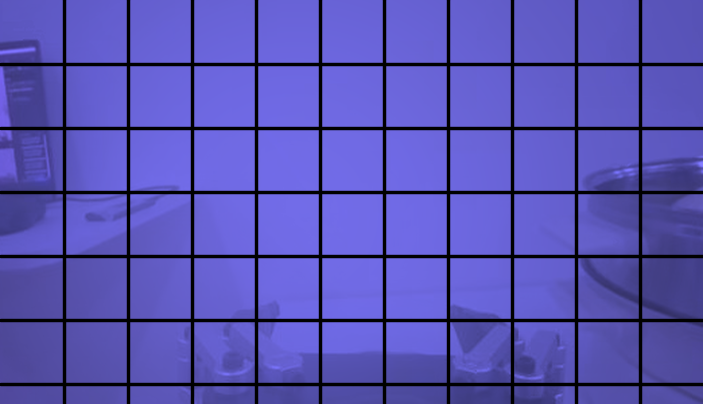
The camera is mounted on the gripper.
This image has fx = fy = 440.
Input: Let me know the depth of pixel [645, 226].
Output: The depth of pixel [645, 226] is 30.7 centimeters.
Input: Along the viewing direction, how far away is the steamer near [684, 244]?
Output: Along the camera's viewing axis, the steamer near [684, 244] is 28.3 centimeters out.
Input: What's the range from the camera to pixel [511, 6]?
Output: The camera is separated from pixel [511, 6] by 64.9 centimeters.
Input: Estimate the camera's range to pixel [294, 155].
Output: From the lens, pixel [294, 155] is about 71.1 centimeters away.
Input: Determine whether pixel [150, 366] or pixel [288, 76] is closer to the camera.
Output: In the comparison between pixel [150, 366] and pixel [288, 76], the closer to the camera is pixel [288, 76].
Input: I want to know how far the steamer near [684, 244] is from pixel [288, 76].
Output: From the steamer near [684, 244] to pixel [288, 76] it is 55.9 centimeters.
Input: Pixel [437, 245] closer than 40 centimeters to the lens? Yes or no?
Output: no
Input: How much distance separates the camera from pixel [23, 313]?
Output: Looking through the camera, pixel [23, 313] is about 79.9 centimeters away.
